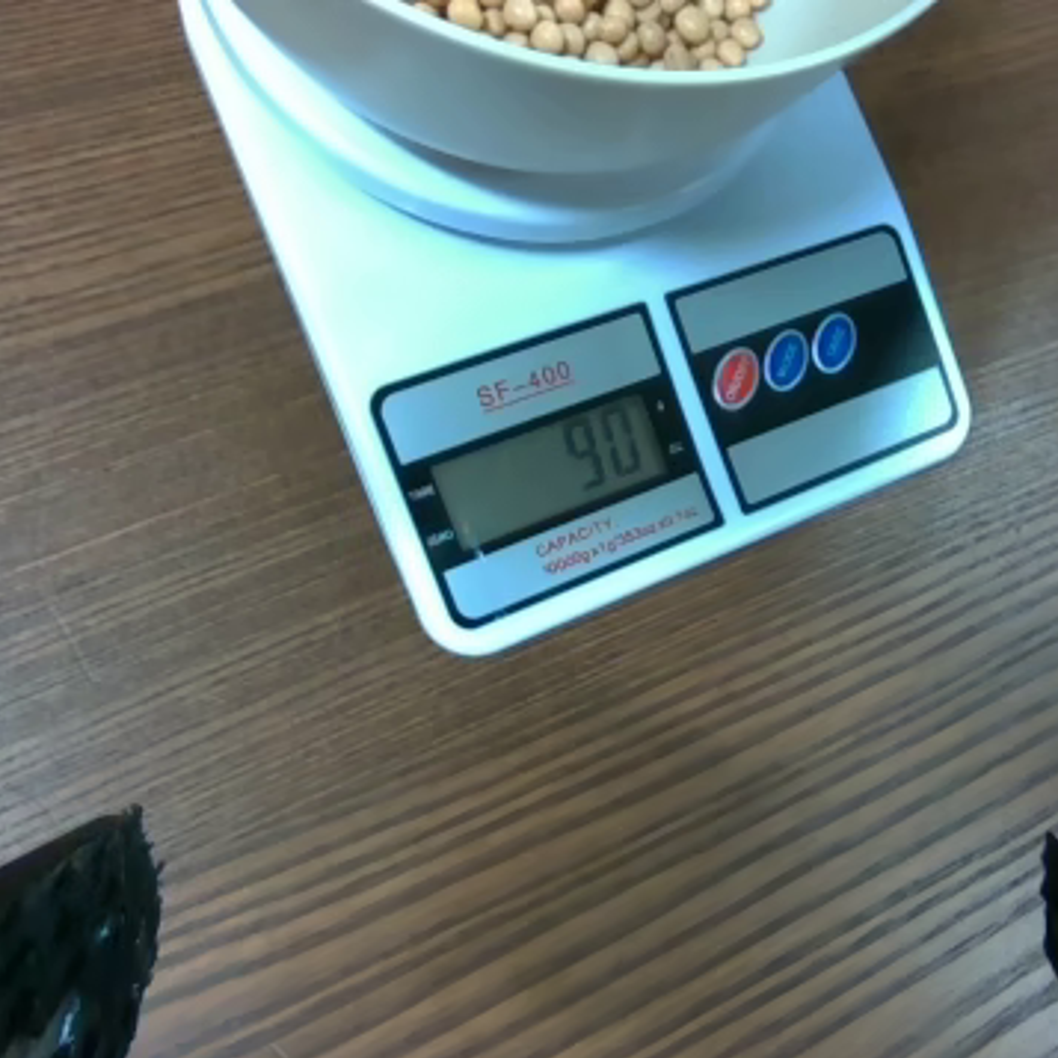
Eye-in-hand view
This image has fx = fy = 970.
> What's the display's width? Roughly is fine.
2cm.
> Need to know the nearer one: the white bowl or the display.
The white bowl.
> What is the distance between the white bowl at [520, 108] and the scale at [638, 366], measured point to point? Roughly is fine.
8cm.
